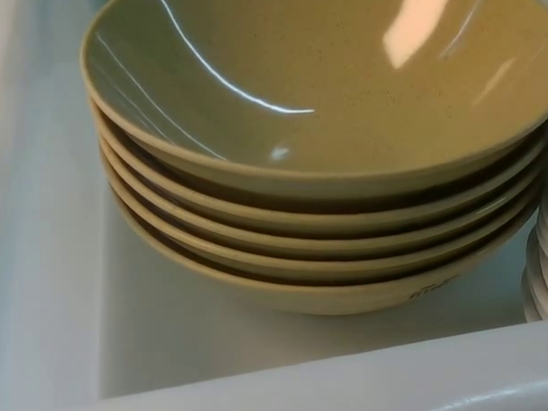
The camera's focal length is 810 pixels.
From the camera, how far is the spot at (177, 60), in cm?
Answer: ~44.9 cm
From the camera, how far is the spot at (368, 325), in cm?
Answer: ~43.4 cm
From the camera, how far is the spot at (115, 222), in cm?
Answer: ~52.0 cm
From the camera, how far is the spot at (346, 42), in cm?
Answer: ~47.4 cm
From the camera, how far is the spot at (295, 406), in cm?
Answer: ~22.6 cm
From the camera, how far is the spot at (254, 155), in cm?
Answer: ~46.1 cm
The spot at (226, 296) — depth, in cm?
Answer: ~46.3 cm
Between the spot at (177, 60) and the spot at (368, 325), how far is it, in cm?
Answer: ~17.6 cm
